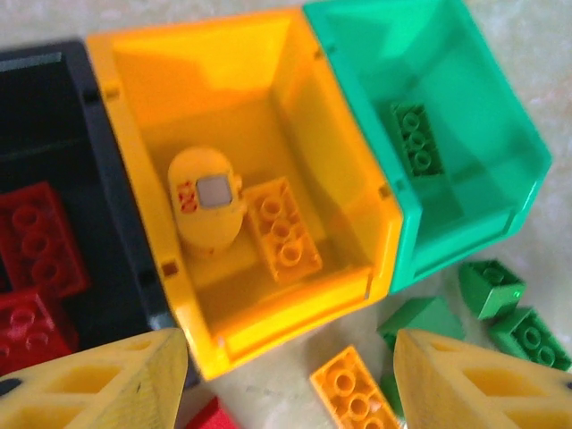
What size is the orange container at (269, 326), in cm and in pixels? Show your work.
True size: about 18.0 cm
Edge pixels: (208, 22), (307, 329)
Size in the image = sqrt((307 - 208)^2 + (329 - 22)^2) = 323 px
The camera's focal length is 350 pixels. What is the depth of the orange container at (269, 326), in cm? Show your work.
Distance = focal length * true size / size in the image = 350 * 18.0 / 323 = 19.5 cm
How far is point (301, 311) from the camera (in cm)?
19.8
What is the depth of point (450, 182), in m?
0.29
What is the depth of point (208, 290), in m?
0.22
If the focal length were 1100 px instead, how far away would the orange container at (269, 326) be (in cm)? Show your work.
Distance = focal length * true size / size in the image = 1100 * 18.0 / 323 = 61.3 cm
